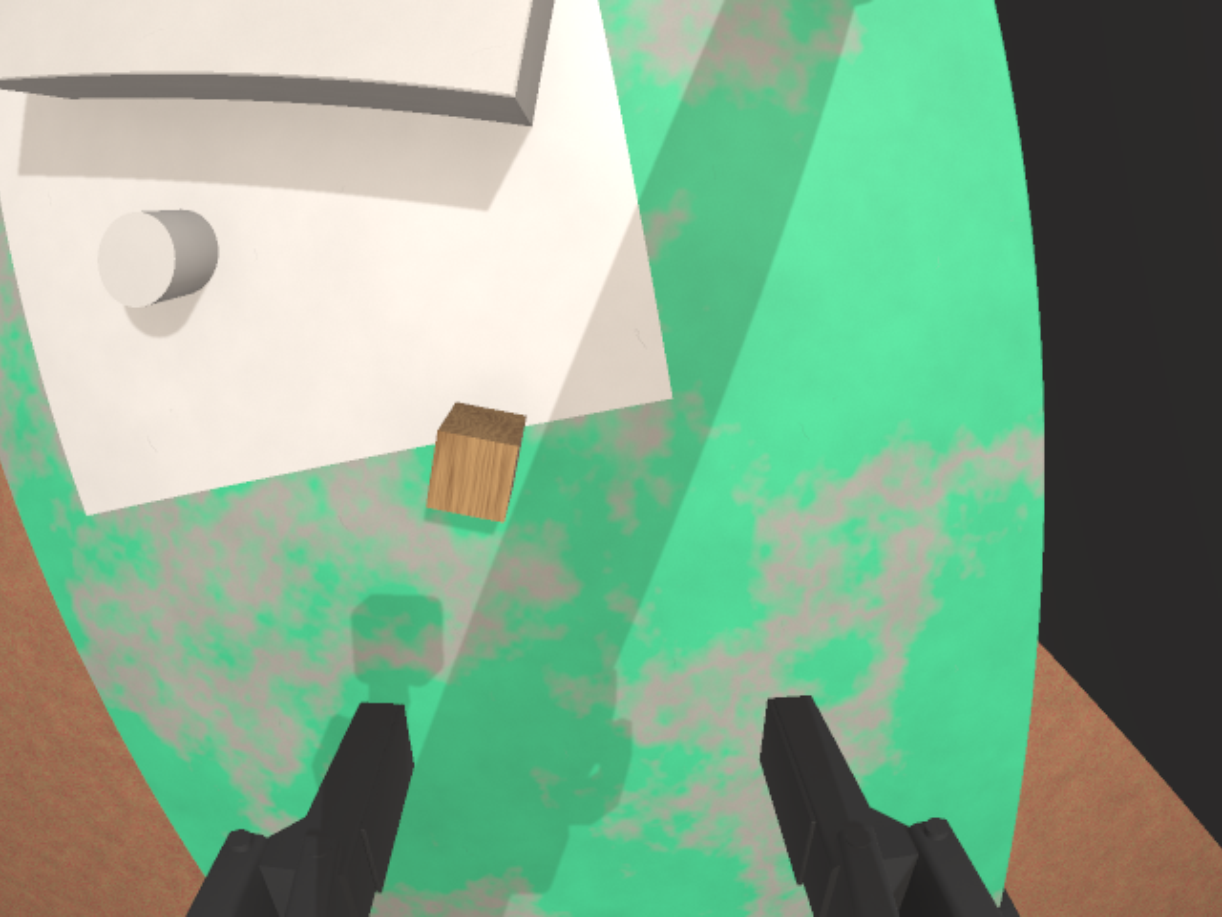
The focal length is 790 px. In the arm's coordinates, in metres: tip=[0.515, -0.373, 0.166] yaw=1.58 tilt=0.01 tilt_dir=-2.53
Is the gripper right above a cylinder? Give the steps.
Cylinder: pixel (157, 256)
Where the gripper would land: (584, 461)
Offset right in the image: about -0.175 m
Offset up in the image: about 0.105 m
Image right, in the arm's axes = (cos(yaw), sin(yaw)) = (cos(1.58), sin(1.58)) = (-0.009, 1.000)
Image up, in the arm's axes = (-sin(yaw), cos(yaw)) = (-1.000, -0.009)
Move = offset right * image right + offset up * image up = -0.175 * (-0.009, 1.000) + 0.105 * (-1.000, -0.009) = (-0.103, -0.176) m
Goal = tip + move = (0.515, -0.373) + (-0.103, -0.176) = (0.412, -0.549) m
Length of the move = sqrt((-0.103)^2 + (-0.176)^2) = 0.204 m
Lined up (within 0.02 m)? 0.204 >= 0.02, so no
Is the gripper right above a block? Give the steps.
Block: pixel (476, 461)
Where the gripper would land: (584, 461)
Offset right in the image: about -0.043 m
Offset up in the image: about 0.016 m
Image right, in the arm's axes = (cos(yaw), sin(yaw)) = (cos(1.58), sin(1.58)) = (-0.009, 1.000)
Image up, in the arm's axes = (-sin(yaw), cos(yaw)) = (-1.000, -0.009)
Move = offset right * image right + offset up * image up = -0.043 * (-0.009, 1.000) + 0.016 * (-1.000, -0.009) = (-0.016, -0.043) m
Goal = tip + move = (0.515, -0.373) + (-0.016, -0.043) = (0.499, -0.416) m
Length of the move = sqrt((-0.016)^2 + (-0.043)^2) = 0.046 m
Lined up (within 0.02 m)? 0.046 >= 0.02, so no
